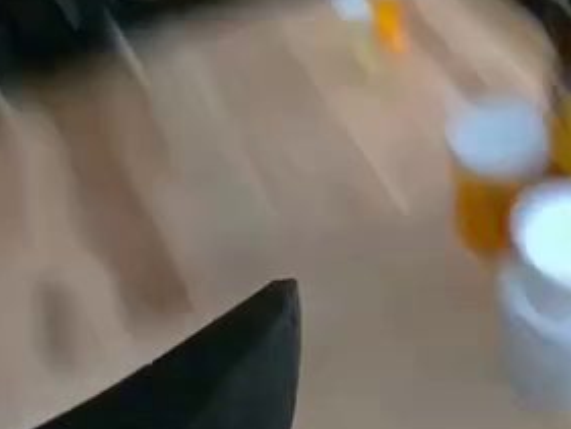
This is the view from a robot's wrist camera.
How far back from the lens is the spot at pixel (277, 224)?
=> Roughly 0.419 meters.
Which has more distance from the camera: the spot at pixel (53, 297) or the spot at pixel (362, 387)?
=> The farther one is the spot at pixel (53, 297).
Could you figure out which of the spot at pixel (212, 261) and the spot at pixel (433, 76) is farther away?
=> The spot at pixel (433, 76) lies farther out.
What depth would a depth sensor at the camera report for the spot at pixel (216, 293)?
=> 0.394 meters from the camera.
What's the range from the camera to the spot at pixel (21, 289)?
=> About 0.430 meters from the camera.
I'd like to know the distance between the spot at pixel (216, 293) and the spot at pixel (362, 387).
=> That's roughly 0.131 meters.
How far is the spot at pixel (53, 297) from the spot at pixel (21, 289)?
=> It's about 0.025 meters.
